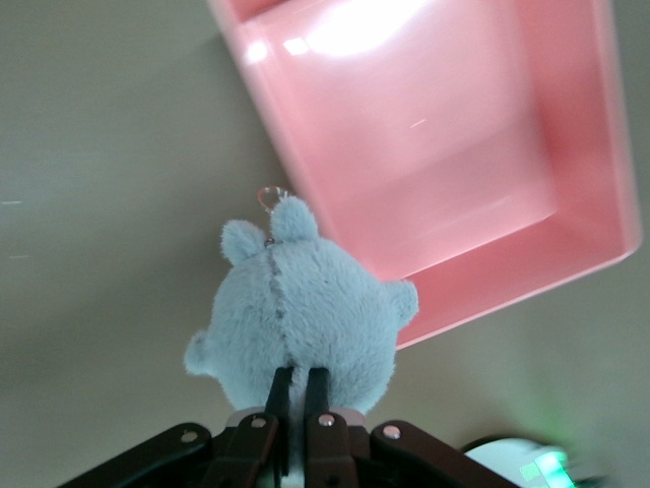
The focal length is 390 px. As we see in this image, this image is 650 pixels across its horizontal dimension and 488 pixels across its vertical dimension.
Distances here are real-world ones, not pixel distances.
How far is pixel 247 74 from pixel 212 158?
8.4 centimetres

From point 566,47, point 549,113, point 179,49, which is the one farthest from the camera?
point 549,113

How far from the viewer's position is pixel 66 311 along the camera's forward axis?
0.43 metres

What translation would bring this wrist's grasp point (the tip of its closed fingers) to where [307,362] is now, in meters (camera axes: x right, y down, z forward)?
(0.003, -0.017, -0.019)

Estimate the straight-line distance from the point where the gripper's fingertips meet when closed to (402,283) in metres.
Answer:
0.07

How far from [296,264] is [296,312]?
0.91 inches

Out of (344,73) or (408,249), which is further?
(408,249)

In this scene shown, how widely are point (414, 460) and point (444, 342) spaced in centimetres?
40.5

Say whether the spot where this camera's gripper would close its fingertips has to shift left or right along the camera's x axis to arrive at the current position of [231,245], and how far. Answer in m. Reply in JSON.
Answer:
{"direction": "left", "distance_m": 0.036}

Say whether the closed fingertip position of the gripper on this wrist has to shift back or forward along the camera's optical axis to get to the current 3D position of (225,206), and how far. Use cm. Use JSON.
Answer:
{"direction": "forward", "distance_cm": 23.4}

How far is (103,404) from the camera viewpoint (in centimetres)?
47.9

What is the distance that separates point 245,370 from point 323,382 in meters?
0.03

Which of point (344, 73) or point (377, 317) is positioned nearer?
point (377, 317)

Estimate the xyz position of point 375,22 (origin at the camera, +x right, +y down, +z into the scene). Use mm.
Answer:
(42, -197, 345)

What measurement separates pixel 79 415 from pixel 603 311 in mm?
659

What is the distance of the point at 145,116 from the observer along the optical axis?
36.1 cm

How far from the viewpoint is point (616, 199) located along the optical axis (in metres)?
0.33

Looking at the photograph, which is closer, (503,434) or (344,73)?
(344,73)

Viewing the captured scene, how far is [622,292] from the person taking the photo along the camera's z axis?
468mm

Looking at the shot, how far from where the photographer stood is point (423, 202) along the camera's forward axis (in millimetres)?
411

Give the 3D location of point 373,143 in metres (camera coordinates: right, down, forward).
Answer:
(0.045, -0.100, 0.386)

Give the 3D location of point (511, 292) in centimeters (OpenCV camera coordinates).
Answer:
(16.7, 4.2, 35.5)

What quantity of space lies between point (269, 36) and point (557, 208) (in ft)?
1.10

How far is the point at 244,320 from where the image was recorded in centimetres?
15.7

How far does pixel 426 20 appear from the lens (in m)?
0.35

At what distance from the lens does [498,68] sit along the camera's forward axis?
366 millimetres

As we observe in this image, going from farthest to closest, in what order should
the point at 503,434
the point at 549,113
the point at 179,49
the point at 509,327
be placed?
the point at 503,434 → the point at 509,327 → the point at 549,113 → the point at 179,49
